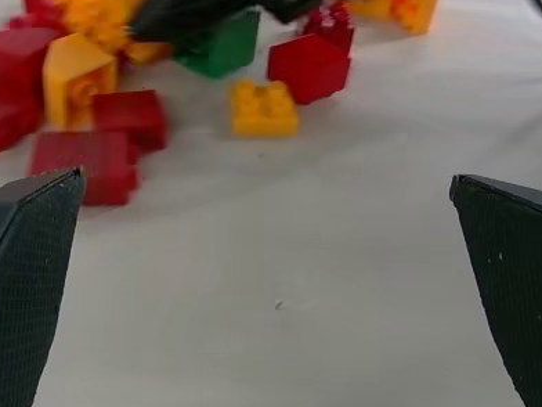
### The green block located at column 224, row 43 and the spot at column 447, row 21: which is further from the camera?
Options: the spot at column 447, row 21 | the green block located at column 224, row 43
the spot at column 447, row 21

